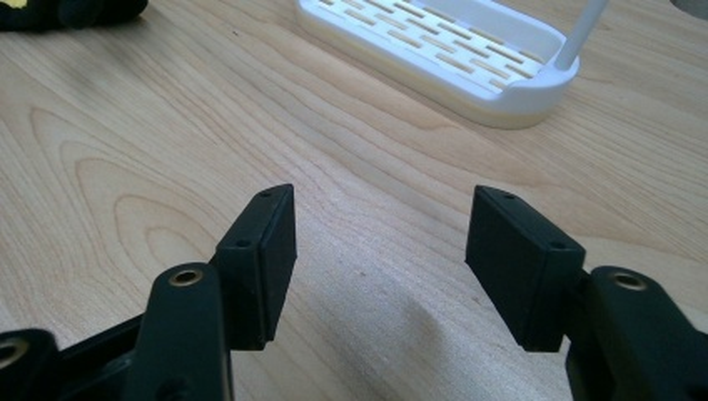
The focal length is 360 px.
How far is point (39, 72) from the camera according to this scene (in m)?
0.185

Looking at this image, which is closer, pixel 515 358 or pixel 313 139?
pixel 515 358

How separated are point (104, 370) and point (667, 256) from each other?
0.183 metres

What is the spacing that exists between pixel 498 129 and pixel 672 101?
109 mm

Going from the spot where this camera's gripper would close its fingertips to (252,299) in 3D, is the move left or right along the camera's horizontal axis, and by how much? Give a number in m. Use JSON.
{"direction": "left", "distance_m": 0.029}

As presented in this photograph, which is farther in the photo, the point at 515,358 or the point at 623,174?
the point at 623,174

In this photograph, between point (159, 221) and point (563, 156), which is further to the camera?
point (563, 156)

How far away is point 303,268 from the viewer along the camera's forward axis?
12.9 cm

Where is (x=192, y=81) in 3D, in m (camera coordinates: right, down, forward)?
(-0.083, -0.062, 0.187)

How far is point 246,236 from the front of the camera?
0.242 ft

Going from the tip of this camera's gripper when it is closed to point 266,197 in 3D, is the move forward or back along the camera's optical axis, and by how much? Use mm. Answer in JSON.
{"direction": "back", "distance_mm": 19}

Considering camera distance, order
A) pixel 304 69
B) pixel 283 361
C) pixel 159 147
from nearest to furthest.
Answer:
pixel 283 361
pixel 159 147
pixel 304 69

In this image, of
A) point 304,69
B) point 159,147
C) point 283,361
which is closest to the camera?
point 283,361

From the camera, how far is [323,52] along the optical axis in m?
0.207

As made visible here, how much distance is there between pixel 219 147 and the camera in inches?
6.33

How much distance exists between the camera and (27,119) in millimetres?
165

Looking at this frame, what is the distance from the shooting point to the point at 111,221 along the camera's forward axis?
13.7 centimetres

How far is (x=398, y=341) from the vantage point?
0.382 feet

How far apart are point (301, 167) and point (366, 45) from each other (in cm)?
8.5

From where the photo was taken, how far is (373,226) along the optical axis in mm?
141

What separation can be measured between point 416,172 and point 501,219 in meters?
0.075

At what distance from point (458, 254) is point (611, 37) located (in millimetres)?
208

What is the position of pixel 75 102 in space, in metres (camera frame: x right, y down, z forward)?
(-0.133, -0.047, 0.173)

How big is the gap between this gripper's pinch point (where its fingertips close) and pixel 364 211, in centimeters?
3.3

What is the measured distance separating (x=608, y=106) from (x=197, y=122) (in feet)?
0.694

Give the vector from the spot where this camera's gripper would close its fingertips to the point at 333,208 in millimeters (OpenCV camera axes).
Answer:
(-17, -3, 33)

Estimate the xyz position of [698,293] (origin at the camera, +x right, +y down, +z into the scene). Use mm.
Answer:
(126, 34, 132)
